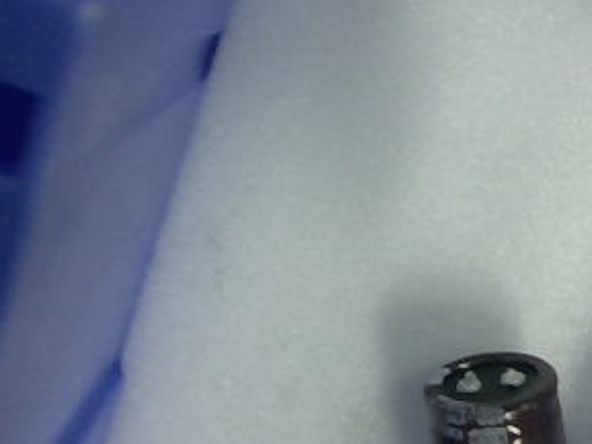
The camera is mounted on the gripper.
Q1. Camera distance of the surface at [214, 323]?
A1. ~24.4 centimeters

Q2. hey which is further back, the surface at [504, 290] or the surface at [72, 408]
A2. the surface at [504, 290]

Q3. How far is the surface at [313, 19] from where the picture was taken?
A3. ~22.3 centimeters

